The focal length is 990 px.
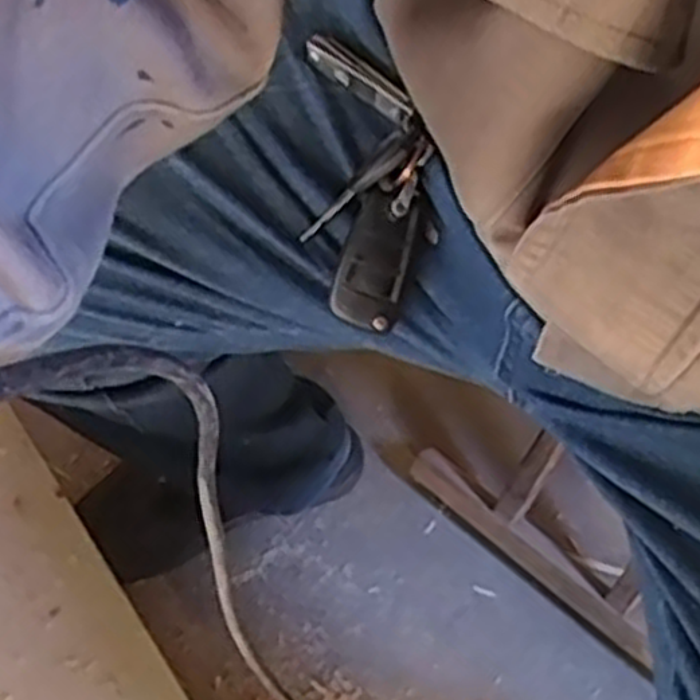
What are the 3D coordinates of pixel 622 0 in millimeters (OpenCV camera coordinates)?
(59, -76, 216)

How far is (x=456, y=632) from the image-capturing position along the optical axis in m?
0.789

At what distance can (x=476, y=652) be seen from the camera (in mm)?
778

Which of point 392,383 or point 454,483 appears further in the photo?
point 392,383

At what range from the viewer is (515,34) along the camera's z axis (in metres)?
0.239

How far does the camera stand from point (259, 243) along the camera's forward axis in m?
0.486

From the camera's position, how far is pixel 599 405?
41.7cm

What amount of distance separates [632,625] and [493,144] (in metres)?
0.583

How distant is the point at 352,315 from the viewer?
0.472 meters

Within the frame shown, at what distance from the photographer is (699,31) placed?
230 mm

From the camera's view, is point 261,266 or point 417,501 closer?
point 261,266

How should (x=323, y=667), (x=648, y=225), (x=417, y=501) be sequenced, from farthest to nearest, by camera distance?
(x=417, y=501) > (x=323, y=667) > (x=648, y=225)

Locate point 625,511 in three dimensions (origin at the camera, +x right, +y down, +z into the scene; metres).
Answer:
(0.121, 0.071, 0.431)

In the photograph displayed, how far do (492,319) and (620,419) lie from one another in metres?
0.070

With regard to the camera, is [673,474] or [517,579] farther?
[517,579]

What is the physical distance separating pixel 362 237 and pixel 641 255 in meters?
0.219

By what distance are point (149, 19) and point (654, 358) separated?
0.161m

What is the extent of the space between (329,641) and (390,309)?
41.9cm

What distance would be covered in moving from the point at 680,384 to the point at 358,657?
22.46 inches

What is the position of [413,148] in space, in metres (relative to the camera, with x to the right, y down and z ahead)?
(0.029, -0.093, 0.459)

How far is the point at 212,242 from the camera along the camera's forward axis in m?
0.482

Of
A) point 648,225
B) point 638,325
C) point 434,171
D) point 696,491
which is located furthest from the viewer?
point 434,171

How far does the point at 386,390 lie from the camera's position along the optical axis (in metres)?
0.933
